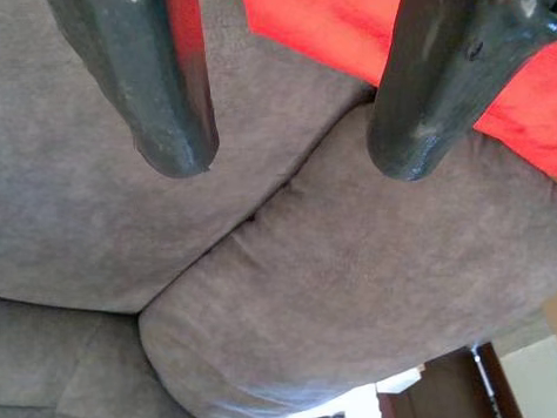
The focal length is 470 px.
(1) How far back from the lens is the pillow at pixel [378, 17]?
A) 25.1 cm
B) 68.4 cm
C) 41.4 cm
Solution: A) 25.1 cm
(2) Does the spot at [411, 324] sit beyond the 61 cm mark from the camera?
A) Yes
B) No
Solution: B) No
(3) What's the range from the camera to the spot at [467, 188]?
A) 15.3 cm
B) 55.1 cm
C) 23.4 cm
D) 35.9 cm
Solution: D) 35.9 cm
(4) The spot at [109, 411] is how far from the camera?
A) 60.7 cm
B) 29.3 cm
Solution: A) 60.7 cm
